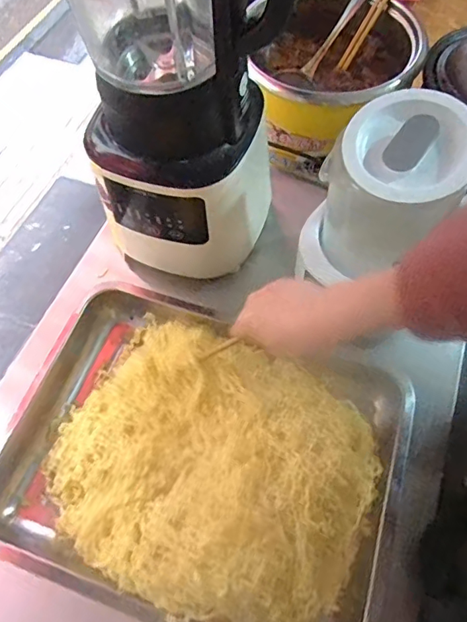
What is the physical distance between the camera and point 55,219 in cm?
184.8

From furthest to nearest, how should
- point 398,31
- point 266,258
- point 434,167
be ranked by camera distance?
point 398,31, point 266,258, point 434,167

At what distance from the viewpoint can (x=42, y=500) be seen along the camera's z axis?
1.822 ft

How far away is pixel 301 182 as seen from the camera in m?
0.74

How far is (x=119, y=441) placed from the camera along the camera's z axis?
0.53 metres

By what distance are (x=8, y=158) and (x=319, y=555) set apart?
6.022ft

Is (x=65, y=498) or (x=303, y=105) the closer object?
(x=65, y=498)

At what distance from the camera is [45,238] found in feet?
5.98

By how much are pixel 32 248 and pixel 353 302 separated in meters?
1.62

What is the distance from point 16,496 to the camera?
21.64 inches

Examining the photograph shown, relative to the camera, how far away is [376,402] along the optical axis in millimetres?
575

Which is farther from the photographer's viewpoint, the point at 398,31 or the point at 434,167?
the point at 398,31

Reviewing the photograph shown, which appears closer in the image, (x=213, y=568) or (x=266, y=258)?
(x=213, y=568)

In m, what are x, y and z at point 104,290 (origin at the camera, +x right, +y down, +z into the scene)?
(-0.150, -0.028, 0.604)

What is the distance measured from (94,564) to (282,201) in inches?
19.19

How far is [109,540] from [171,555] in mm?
67

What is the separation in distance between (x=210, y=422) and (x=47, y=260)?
1433 millimetres

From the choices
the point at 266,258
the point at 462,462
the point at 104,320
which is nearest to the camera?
the point at 462,462

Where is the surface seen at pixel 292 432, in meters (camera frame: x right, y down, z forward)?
(0.058, 0.115, 0.522)

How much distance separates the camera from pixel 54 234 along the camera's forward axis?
182.7 cm

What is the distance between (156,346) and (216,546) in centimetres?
21.4

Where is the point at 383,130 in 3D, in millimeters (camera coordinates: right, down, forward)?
(144, -175, 470)

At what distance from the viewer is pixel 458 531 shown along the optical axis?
1.611 feet
